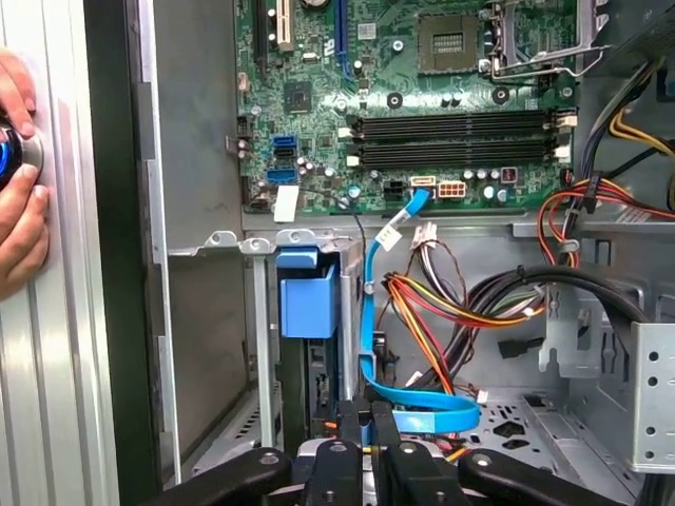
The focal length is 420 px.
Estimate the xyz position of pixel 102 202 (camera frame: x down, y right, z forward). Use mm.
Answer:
(-23, -99, 174)

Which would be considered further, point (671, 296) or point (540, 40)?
point (540, 40)

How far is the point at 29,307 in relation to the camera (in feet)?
1.26

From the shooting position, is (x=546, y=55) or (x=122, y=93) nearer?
(x=122, y=93)

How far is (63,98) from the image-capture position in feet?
1.18

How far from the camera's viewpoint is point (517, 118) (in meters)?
0.29

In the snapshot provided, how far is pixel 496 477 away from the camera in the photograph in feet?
0.32

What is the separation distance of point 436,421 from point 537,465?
0.13 meters

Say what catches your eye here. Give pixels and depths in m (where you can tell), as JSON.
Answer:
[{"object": "motherboard", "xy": [422, 105], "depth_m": 0.303}, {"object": "disk", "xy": [308, 306], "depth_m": 0.183}, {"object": "flat data cable", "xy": [368, 318]}]

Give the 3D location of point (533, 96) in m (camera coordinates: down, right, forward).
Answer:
(-0.115, 0.138, 0.292)

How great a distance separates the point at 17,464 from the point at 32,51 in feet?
1.26

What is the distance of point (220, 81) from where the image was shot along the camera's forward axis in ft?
0.97

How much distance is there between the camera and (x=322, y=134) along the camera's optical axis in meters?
0.31

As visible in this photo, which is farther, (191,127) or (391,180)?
(391,180)

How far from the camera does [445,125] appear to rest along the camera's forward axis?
297mm

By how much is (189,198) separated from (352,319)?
5.17 inches

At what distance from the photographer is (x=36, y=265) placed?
0.37 m
